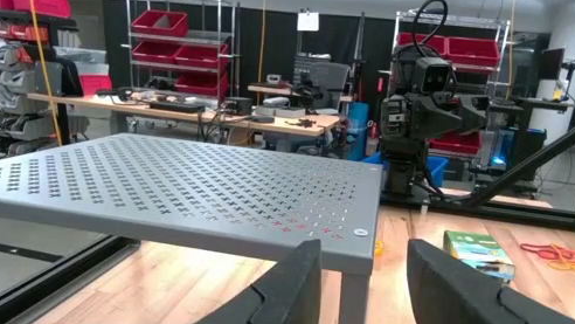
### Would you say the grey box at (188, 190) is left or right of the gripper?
left

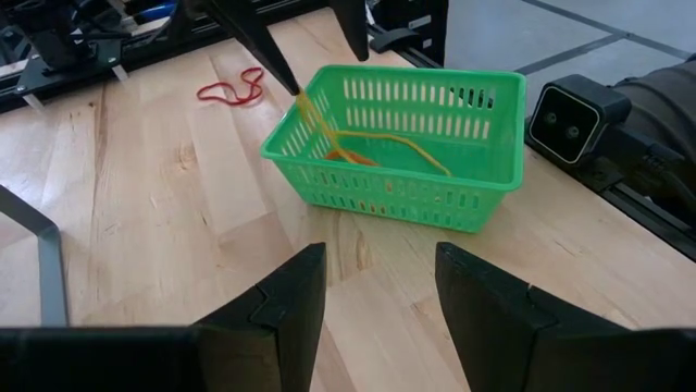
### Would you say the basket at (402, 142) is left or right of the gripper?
right

